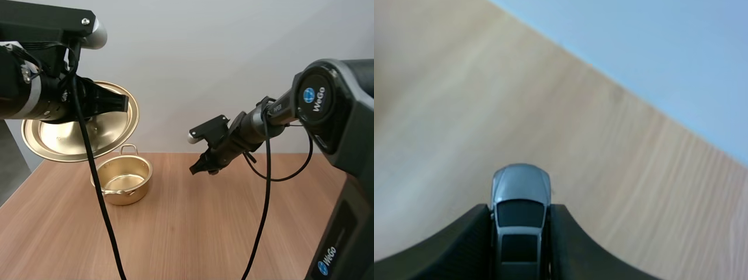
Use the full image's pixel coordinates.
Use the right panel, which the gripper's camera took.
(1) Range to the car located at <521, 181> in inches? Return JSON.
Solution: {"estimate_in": 4.4}
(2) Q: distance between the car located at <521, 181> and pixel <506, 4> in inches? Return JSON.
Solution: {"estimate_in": 8.1}
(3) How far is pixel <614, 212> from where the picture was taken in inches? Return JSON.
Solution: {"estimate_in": 7.8}
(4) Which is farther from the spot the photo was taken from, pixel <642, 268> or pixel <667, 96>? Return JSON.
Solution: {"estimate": "pixel <667, 96>"}
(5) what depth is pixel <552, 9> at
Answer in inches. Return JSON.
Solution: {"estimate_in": 8.8}
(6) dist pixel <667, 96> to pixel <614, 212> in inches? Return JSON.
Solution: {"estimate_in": 4.2}
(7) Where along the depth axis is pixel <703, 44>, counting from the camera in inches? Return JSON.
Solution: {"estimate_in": 7.4}
